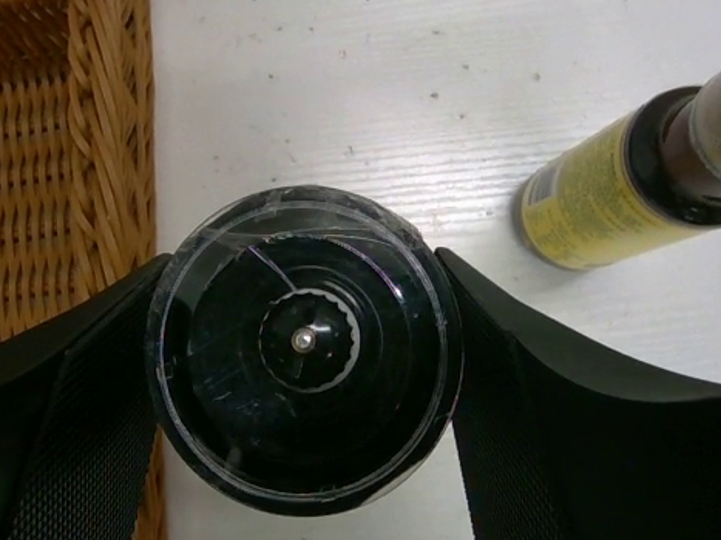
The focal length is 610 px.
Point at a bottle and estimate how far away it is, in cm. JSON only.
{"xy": [690, 162], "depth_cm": 13.4}
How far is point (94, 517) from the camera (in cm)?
9.4
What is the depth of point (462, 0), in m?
0.28
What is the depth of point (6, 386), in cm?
7.2
